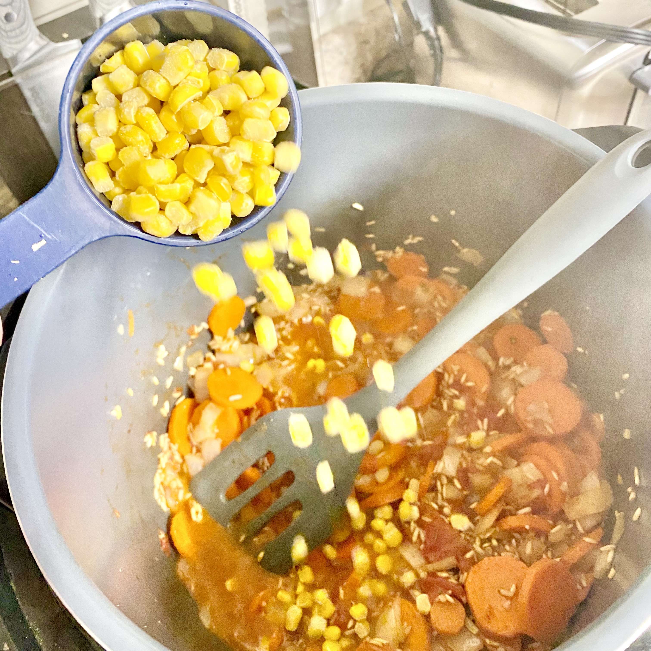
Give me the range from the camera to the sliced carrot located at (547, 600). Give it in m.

About 0.306 meters from the camera.

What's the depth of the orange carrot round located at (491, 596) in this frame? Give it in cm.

Close to 31.6 centimeters.

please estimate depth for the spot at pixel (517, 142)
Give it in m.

0.332 meters or so.

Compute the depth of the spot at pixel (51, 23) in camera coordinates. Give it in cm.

Approximately 34.5 centimeters.

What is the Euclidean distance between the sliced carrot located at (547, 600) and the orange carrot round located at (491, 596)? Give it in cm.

About 2.1 centimeters.

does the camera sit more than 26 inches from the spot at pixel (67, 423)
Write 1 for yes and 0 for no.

0

